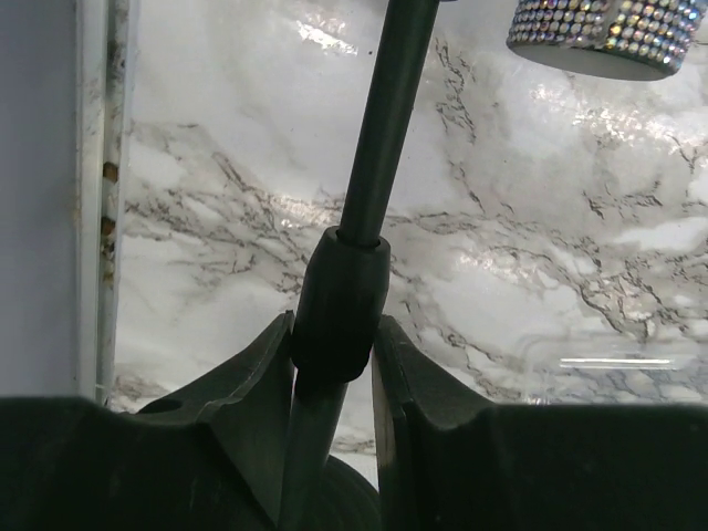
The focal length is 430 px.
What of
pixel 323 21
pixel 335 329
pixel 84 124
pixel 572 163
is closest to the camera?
pixel 335 329

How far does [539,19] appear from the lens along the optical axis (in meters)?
0.110

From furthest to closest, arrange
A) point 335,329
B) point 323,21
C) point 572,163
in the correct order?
1. point 572,163
2. point 323,21
3. point 335,329

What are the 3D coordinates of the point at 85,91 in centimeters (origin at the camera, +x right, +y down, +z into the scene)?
(-12.5, -8.3, 19.7)

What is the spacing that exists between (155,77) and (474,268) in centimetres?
16.4

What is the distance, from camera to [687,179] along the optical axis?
18.6 cm

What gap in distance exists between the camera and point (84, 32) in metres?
0.187

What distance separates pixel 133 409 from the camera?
0.887 ft

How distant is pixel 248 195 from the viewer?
19.9 centimetres

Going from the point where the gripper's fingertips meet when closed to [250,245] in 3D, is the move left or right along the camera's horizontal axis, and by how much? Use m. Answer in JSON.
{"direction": "left", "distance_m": 0.045}

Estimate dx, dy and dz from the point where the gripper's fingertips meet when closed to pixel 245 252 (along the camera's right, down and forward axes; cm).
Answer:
(-4.9, -2.8, 6.4)

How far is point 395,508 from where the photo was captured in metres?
0.072

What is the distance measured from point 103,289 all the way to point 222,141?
126 millimetres

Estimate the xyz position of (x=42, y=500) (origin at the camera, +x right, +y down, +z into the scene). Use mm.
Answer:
(-21, 16, 29)

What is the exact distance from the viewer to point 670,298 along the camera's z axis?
21.4 cm

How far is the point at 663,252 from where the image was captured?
202 mm

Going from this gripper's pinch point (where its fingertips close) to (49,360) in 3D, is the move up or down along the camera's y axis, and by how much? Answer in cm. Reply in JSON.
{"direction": "down", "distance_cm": 3.5}

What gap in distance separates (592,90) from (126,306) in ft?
0.804

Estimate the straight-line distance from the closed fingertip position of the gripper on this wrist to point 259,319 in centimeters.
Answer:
9.5

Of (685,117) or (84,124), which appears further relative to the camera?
(84,124)

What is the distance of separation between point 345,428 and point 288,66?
0.205 meters

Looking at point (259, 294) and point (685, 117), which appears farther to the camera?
point (259, 294)

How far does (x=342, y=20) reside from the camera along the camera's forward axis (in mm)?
164

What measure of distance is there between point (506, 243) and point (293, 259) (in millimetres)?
102

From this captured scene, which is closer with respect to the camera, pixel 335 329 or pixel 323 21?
pixel 335 329

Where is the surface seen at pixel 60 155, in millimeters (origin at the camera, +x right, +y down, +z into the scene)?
(-143, -55, 206)

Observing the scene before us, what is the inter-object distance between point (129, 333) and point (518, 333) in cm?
21.3
